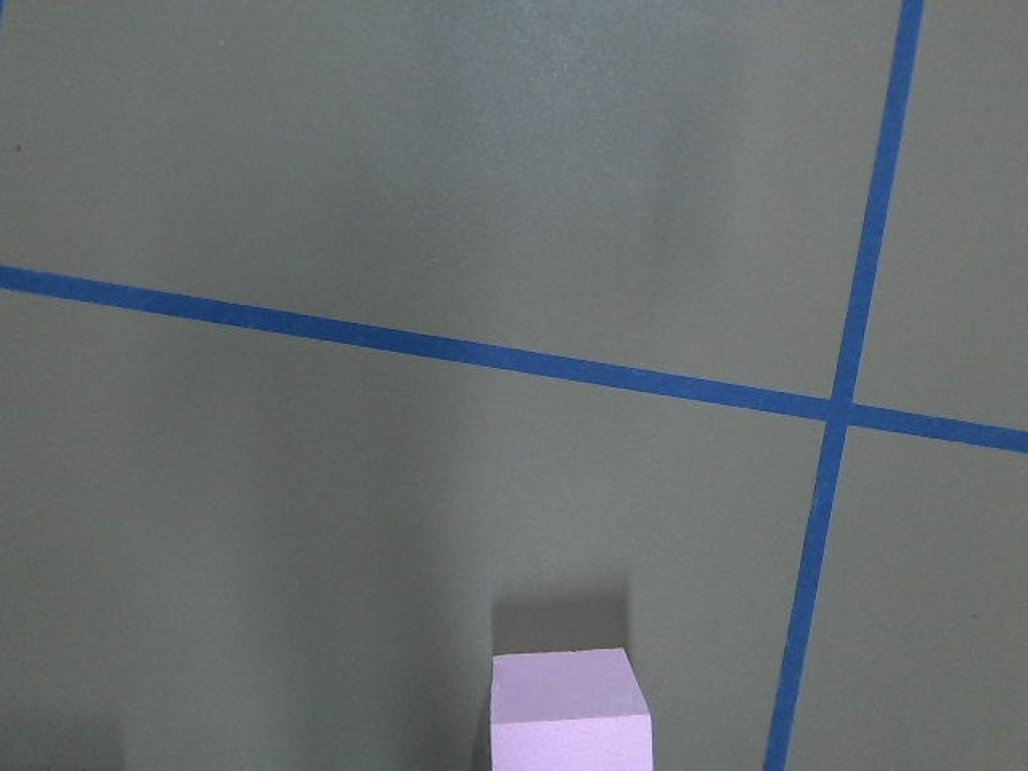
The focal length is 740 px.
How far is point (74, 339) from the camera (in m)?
0.328
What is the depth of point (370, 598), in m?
0.338
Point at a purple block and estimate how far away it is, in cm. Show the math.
Pixel: (566, 710)
Opposite edges: (492, 709), (648, 709)
Size in the image = 648 - 492 = 156 px
True size ≈ 6.0 cm
Distance from the camera = focal length × true size / size in the image = 740 × 6.0 / 156 = 28.5 cm
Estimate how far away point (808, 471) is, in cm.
34.2
